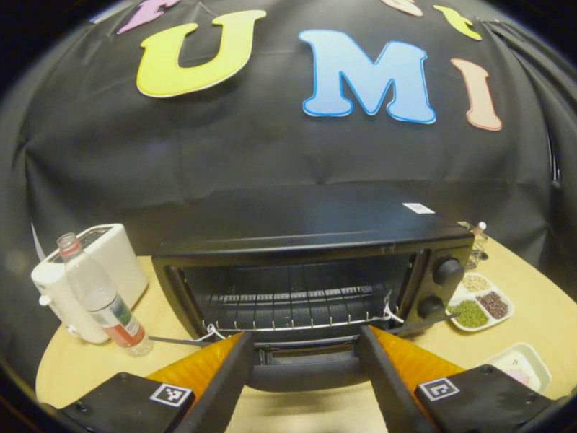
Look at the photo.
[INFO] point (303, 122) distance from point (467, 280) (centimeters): 51
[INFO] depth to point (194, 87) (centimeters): 42
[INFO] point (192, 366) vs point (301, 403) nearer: point (192, 366)
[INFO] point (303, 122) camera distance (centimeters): 47
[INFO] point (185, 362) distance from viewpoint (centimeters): 9
